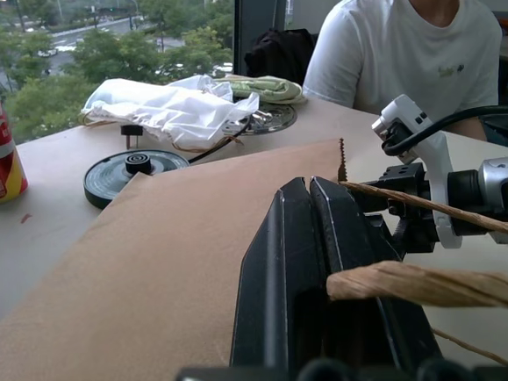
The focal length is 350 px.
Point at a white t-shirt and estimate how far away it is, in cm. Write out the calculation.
Location: (413, 42)
Edge pixels: (323, 24), (497, 74)
Size in the image = √((497 − 323)² + (74 − 24)²) = 181 px
Real size ≈ 42.1 cm
Depth = focal length × real size / size in the image = 350 × 42.1 / 181 = 81.4 cm
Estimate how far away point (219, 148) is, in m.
0.481
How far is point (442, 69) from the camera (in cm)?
76.2
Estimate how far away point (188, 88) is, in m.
0.623
